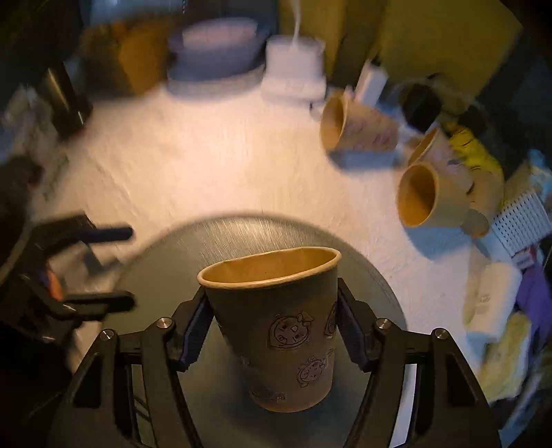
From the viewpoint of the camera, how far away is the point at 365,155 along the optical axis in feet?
0.82

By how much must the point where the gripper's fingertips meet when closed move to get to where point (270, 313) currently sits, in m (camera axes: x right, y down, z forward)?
(-0.002, -0.003, -0.053)

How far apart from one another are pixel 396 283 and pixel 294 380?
0.497 ft

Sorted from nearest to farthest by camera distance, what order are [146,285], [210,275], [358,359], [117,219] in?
[358,359]
[210,275]
[146,285]
[117,219]

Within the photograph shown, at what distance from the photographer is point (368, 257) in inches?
7.67

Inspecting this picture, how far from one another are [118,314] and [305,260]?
0.19m

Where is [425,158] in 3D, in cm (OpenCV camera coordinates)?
(18.5, -8.2, 19.8)

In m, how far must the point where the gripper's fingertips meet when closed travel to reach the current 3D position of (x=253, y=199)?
0.11

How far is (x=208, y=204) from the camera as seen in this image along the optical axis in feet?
0.69

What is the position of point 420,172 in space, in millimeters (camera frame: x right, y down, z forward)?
(165, -60, 191)

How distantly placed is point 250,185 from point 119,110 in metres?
0.32

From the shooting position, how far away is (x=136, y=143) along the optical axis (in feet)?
0.79

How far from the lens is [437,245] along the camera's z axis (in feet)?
0.66

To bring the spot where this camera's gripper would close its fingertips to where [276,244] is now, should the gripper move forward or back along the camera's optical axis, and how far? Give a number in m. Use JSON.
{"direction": "forward", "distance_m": 0.065}

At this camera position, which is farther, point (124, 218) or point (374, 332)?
point (124, 218)

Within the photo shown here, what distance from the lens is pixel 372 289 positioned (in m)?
0.18

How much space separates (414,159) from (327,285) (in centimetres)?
26.5

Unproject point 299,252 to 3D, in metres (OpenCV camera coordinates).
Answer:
(0.016, 0.016, 0.130)

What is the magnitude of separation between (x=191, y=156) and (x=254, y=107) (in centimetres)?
12.2

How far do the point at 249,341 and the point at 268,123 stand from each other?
0.855 ft

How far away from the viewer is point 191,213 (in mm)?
206

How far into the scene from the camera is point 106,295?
99 mm

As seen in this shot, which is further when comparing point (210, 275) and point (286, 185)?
point (286, 185)

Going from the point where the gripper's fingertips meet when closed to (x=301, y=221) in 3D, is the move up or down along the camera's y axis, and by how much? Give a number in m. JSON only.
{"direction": "up", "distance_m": 0.041}

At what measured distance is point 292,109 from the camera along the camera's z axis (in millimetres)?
278

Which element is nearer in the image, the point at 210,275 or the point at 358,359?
the point at 358,359

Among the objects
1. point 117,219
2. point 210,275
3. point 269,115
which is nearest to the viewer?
point 210,275
